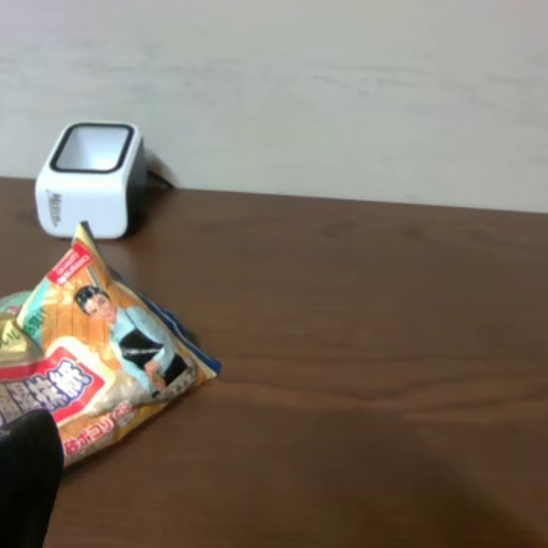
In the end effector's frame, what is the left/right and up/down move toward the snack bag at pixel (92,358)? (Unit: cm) 12.1 cm left / 9.0 cm down
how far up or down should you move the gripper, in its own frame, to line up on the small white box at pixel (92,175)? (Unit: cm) 4.0 cm down
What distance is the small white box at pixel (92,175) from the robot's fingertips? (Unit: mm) About 441 mm
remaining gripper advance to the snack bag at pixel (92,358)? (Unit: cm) About 16.2 cm
